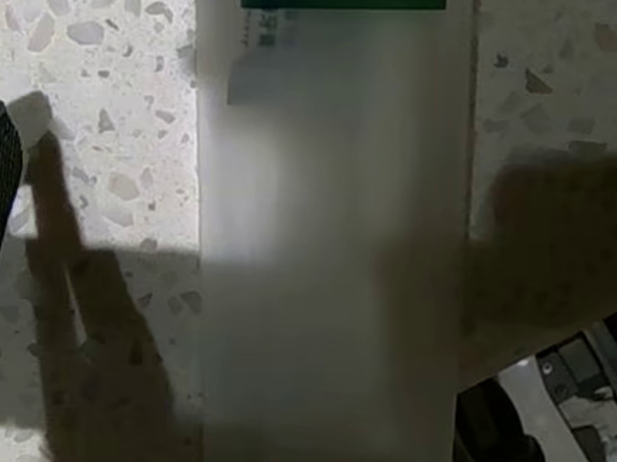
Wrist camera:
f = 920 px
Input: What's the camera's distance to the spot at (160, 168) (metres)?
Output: Depth: 0.137 m.
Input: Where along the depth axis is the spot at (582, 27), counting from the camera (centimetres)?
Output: About 12.8 cm from the camera.
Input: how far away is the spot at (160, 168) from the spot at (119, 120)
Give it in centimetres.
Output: The distance is about 0.9 cm.
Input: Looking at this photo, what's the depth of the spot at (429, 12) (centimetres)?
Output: The spot at (429, 12) sits about 11.6 cm away.
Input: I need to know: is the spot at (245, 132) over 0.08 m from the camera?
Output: yes
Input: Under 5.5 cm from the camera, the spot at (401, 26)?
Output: no
